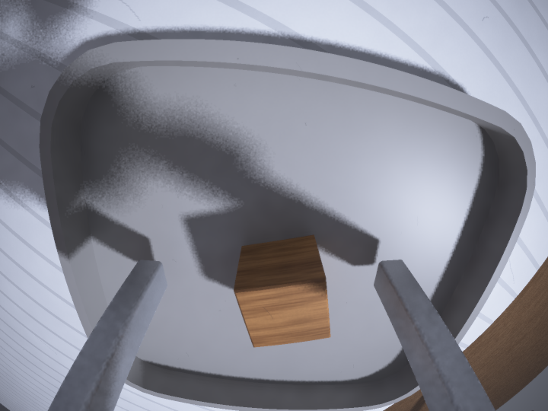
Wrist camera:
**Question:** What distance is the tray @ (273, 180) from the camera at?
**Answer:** 0.112 m

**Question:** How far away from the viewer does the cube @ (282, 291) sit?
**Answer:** 0.094 m

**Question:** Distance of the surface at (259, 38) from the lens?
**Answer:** 0.094 m

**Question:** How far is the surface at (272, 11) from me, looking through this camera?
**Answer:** 0.089 m

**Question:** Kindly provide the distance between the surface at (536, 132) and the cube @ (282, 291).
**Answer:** 0.164 m

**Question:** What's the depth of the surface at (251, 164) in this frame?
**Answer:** 0.110 m

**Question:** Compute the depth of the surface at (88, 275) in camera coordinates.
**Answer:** 0.121 m

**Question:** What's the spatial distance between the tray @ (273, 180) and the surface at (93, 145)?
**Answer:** 0.083 m

